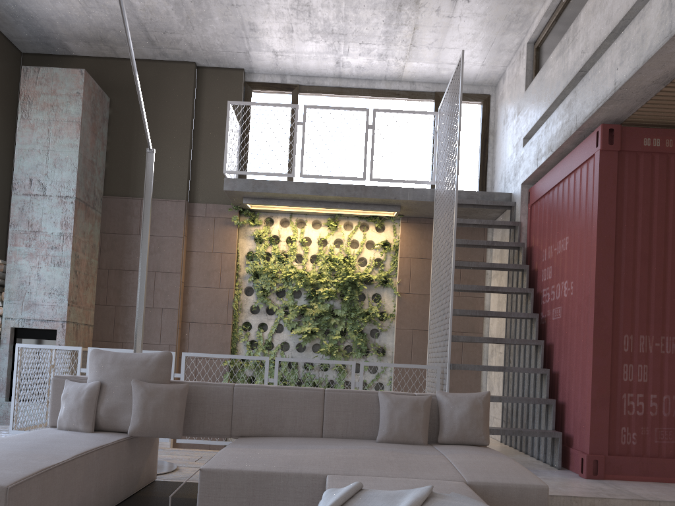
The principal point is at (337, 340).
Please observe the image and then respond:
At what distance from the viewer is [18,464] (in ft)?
8.59

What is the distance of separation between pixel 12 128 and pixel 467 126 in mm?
6406

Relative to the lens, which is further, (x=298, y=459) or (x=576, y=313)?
(x=576, y=313)

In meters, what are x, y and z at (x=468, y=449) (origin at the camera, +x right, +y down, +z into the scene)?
(0.81, 0.67, 3.58)

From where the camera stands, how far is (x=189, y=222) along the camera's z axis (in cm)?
817

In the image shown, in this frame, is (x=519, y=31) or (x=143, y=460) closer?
(x=143, y=460)

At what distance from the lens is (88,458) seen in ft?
9.95

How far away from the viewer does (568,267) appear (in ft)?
18.6

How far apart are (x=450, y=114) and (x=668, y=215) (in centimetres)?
257

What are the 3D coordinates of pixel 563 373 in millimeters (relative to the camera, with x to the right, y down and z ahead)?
(2214, 325, 5651)

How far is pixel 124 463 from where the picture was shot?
140 inches

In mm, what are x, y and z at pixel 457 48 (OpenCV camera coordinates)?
(1556, -3773, 7475)

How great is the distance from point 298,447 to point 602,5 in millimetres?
4557

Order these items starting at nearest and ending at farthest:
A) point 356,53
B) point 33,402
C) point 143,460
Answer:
1. point 143,460
2. point 33,402
3. point 356,53

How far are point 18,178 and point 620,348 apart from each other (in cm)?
716

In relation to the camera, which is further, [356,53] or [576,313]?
[356,53]

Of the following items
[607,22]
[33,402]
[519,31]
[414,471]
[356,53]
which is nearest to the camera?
[414,471]

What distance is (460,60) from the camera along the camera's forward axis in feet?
19.8

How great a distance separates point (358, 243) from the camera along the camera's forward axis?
8.36 m

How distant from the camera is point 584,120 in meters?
5.19

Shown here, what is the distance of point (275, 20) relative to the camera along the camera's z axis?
706cm

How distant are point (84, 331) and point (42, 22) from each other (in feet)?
13.1

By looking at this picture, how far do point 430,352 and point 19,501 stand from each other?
521cm
